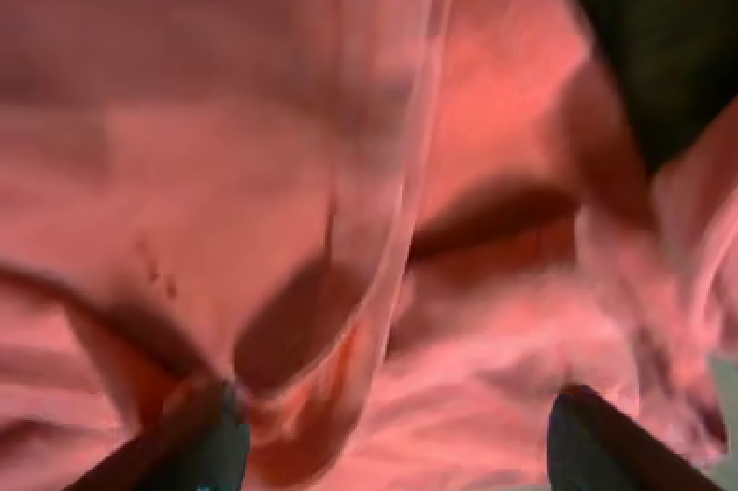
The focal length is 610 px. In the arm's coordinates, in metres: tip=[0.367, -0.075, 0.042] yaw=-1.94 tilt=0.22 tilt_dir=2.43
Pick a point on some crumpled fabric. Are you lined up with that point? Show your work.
Crumpled fabric: pixel (178, 137)
Spot straight below the gripper: (412, 231)
Gap right in the image ≈ -0.047 m
Gap up in the image ≈ 0.022 m
Image right, in the arm's axes = (cos(yaw), sin(yaw)) = (cos(-1.94), sin(-1.94)) = (-0.361, -0.933)
Image up, in the arm's axes = (-sin(yaw), cos(yaw)) = (0.933, -0.361)
Move = gap right × image right + gap up × image up = -0.047 × (-0.361, -0.933) + 0.022 × (0.933, -0.361) = (0.037, 0.036) m
Target = tip + move = (0.367, -0.075) + (0.037, 0.036) = (0.404, -0.039) m
Distance to move = √(0.037² + 0.036²) = 0.052 m
Lined up (within 0.02 m)? 0.052 ≥ 0.02, so no
